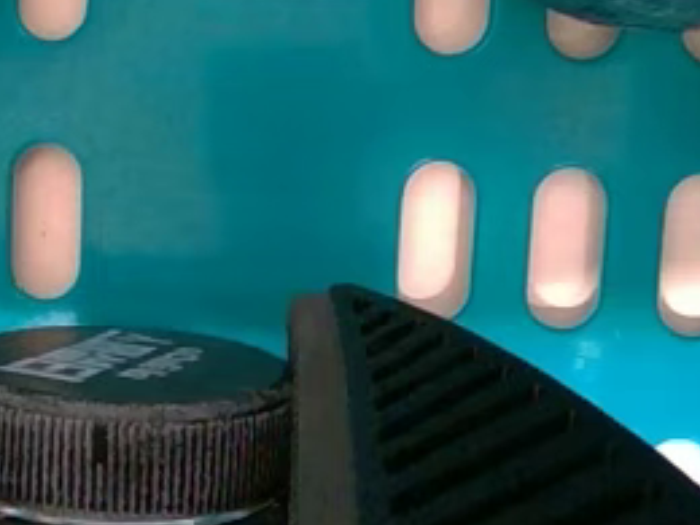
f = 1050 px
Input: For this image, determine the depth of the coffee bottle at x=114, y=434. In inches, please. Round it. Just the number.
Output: 4
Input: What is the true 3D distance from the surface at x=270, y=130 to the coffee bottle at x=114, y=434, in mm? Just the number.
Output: 62
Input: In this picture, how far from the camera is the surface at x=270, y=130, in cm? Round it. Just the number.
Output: 15
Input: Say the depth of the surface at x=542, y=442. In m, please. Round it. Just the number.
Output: 0.10
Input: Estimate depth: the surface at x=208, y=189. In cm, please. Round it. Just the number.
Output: 15
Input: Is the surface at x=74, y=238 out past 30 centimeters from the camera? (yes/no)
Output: No.
